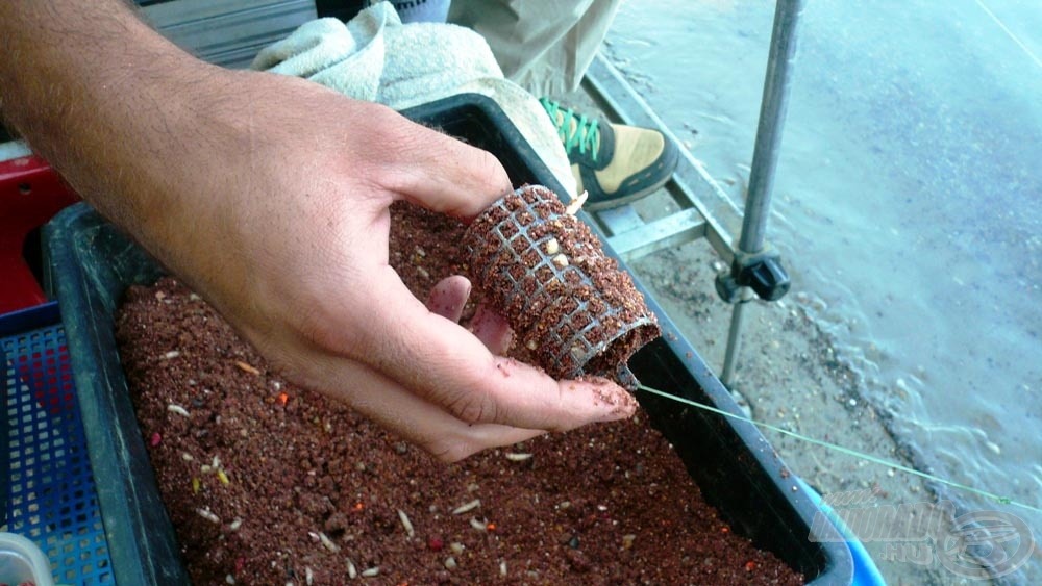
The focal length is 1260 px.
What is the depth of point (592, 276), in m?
1.015
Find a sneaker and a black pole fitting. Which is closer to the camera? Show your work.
Sneaker: pixel (613, 157), depth: about 172.8 cm
Black pole fitting: pixel (754, 277), depth: about 147.2 cm
Compare the depths: 147.2 < 172.8
Answer: black pole fitting
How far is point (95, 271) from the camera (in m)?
1.201
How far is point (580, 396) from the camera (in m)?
0.984
